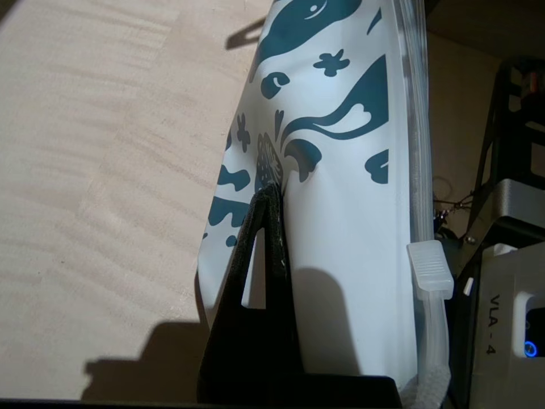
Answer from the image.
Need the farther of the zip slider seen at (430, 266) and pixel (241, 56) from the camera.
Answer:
Pixel (241, 56) sits farther back.
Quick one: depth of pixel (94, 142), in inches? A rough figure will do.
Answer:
About 7 inches from the camera.
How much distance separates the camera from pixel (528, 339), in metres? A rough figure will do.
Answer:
It's 0.42 metres away.
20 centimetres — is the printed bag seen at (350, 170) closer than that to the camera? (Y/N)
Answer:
Y.
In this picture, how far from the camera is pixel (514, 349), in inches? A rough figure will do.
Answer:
14 inches from the camera.
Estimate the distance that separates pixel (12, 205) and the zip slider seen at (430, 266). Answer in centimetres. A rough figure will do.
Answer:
That's roughly 17 centimetres.
